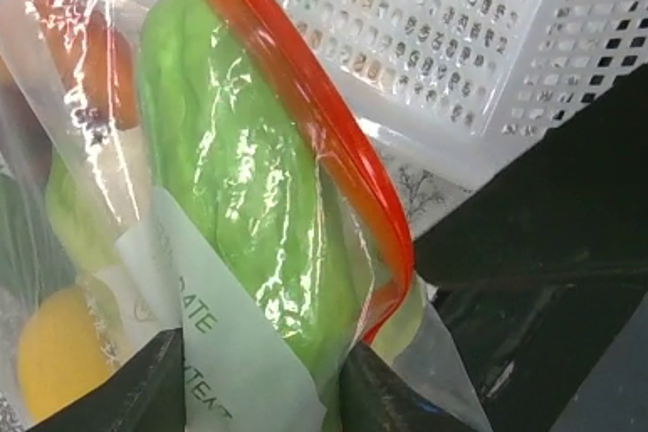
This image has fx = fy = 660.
**Question:** What's the distance to the food at pixel column 232, row 155 from the camera position? (in mm) No need to be exact. Tell me briefly.
**Answer:** The camera is 136 mm from the food at pixel column 232, row 155.

**Question:** width of the food at pixel column 232, row 155? (in mm) No need to be exact. Tell me briefly.
**Answer:** That'd be about 29 mm.

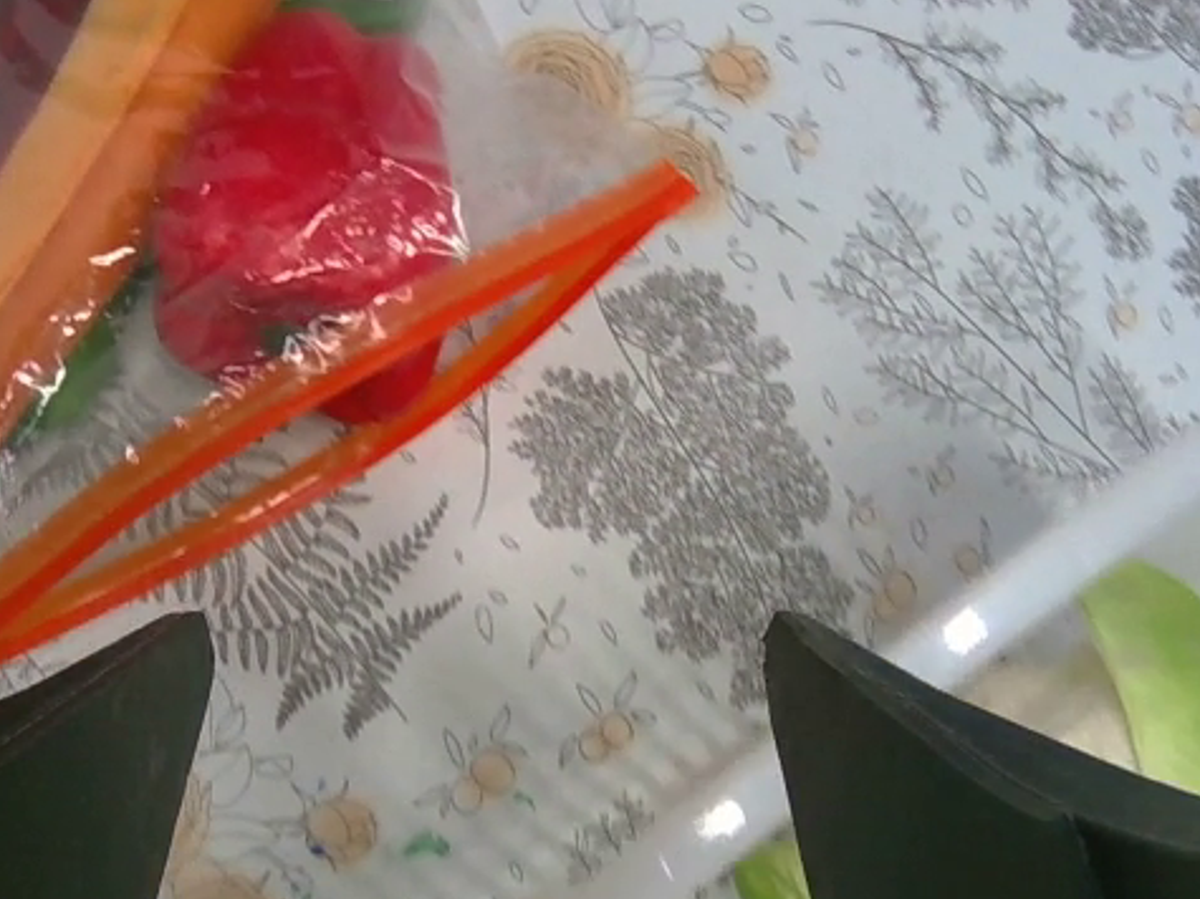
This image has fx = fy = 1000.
**Question:** What's the distance to the red pepper at pixel column 309, row 205 from the camera position? (in mm) No need to be exact. Tell me briefly.
**Answer:** The camera is 231 mm from the red pepper at pixel column 309, row 205.

**Question:** width of the red pepper at pixel column 309, row 205? (in mm) No need to be exact. Tell me briefly.
**Answer:** That'd be about 83 mm.

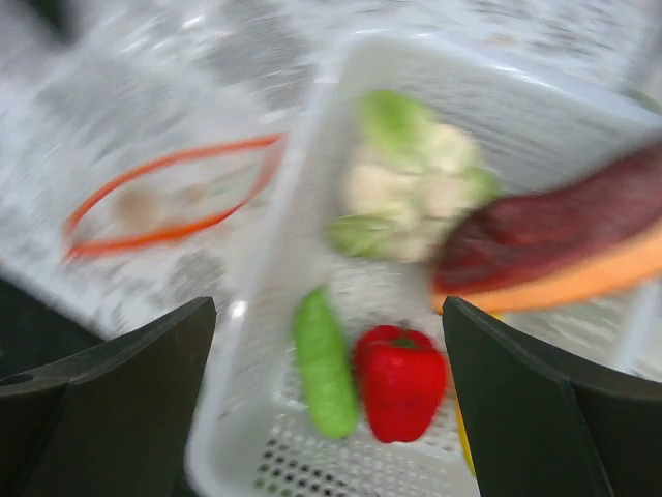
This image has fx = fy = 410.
**Question:** What's the distance to the green toy vegetable at pixel column 323, row 356 from the camera position? (in mm) No need to be exact. Tell me briefly.
**Answer:** The camera is 327 mm from the green toy vegetable at pixel column 323, row 356.

**Question:** width of the green toy vegetable at pixel column 323, row 356? (in mm) No need to be exact. Tell me briefly.
**Answer:** That'd be about 41 mm.

